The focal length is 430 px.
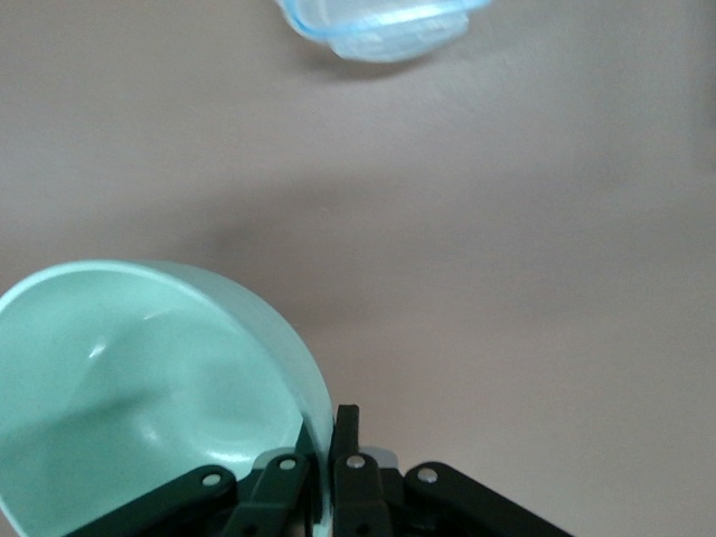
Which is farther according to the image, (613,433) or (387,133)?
(613,433)

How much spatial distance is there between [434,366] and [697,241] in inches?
9.60

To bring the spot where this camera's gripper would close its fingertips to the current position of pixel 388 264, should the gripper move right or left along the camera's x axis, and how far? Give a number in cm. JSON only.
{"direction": "right", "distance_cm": 3.4}

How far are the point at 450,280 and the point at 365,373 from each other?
0.375 ft

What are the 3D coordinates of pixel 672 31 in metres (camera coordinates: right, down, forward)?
(0.227, -0.173, 0.312)

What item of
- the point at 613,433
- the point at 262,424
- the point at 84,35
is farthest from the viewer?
the point at 613,433

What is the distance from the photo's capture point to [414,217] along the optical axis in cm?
35.4

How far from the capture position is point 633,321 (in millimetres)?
379

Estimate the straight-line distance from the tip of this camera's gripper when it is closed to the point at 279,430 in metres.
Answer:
0.039

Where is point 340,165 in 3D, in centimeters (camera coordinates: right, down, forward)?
(-1.6, -8.3, 34.2)

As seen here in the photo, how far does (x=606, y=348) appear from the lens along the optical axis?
38.8 cm

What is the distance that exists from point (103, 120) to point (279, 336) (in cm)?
29.1

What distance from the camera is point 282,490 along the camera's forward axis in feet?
0.343

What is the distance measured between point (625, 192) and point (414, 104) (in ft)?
0.608

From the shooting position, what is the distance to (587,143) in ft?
1.101

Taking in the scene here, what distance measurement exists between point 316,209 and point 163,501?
273mm

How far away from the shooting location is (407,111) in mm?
329

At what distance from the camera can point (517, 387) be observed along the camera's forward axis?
0.399m

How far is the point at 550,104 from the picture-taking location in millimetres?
327

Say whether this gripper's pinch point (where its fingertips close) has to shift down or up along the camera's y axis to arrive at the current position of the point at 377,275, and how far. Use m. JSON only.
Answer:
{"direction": "up", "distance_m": 0.055}

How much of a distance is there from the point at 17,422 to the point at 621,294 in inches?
16.25

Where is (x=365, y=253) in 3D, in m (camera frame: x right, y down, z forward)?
(0.004, -0.014, 0.363)

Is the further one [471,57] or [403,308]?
[403,308]

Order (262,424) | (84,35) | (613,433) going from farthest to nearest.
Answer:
1. (613,433)
2. (84,35)
3. (262,424)

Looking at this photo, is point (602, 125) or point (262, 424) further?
point (602, 125)

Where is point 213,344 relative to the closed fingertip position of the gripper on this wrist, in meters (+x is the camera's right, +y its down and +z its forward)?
(-0.054, -0.027, 0.025)

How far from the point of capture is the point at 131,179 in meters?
0.346
